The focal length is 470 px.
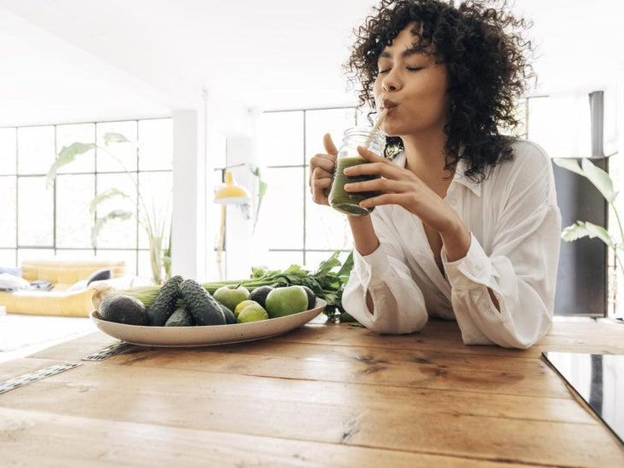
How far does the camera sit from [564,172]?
6483 mm

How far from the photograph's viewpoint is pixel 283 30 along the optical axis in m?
4.70

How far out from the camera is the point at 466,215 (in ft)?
4.04

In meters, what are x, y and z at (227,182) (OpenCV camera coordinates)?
(-0.93, -0.57, 5.22)

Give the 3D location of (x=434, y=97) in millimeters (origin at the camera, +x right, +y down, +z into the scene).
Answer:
(316, -353, 1213)

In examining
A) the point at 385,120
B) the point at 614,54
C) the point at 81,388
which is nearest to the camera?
the point at 81,388

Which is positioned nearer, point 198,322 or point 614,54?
point 198,322

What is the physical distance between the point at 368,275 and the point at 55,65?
19.7 feet

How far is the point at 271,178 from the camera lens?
809 cm

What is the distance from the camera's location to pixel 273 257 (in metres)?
8.05

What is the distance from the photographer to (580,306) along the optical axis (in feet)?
21.0

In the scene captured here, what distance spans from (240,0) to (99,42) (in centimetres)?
143

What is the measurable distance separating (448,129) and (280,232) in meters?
6.82

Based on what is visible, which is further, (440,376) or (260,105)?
(260,105)

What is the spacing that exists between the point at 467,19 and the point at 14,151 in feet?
32.3

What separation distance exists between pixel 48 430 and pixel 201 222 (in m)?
5.80

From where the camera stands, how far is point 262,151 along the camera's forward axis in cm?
784

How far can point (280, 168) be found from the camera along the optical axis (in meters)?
8.05

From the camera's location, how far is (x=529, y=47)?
1.48m

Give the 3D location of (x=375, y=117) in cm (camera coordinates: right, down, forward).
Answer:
(22, -39, 159)

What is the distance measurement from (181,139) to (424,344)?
5.70 meters

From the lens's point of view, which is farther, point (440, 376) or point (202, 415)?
point (440, 376)

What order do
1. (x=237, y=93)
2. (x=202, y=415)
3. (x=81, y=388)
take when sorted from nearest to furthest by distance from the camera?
(x=202, y=415), (x=81, y=388), (x=237, y=93)
